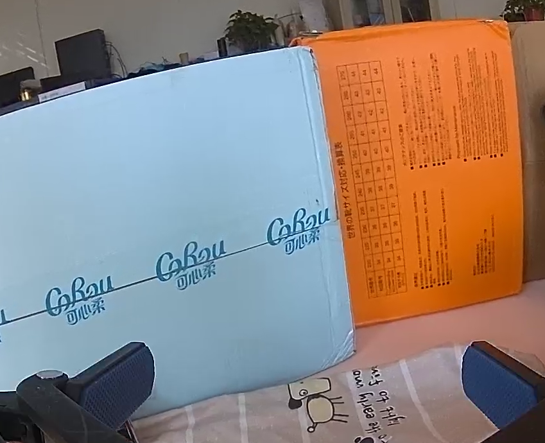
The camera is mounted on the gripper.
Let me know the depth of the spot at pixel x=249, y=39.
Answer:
338 cm.
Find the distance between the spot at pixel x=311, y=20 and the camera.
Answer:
352 cm.
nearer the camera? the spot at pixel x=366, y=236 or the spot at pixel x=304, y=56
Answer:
The spot at pixel x=304, y=56.
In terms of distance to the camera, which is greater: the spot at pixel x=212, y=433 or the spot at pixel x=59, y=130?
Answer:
The spot at pixel x=212, y=433.
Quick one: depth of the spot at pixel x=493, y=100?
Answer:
39 cm.
